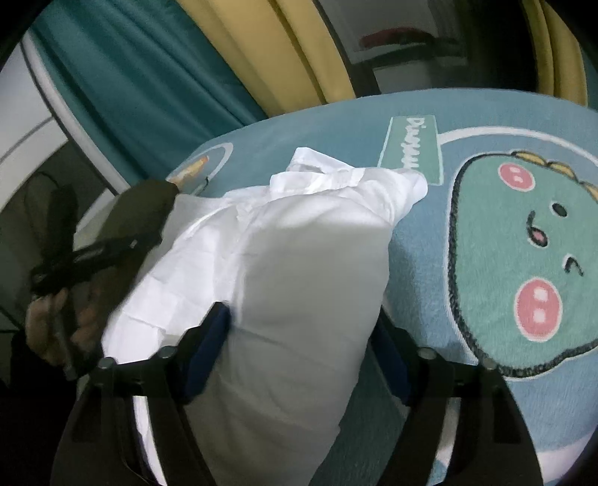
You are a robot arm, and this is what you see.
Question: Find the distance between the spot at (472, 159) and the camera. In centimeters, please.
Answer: 15.2 centimeters.

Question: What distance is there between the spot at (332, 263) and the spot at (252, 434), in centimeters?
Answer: 8.7 centimeters.

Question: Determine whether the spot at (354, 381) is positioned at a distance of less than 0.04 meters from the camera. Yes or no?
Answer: No.

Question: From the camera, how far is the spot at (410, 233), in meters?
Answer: 0.139 meters.

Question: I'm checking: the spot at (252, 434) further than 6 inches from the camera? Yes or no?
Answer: No.

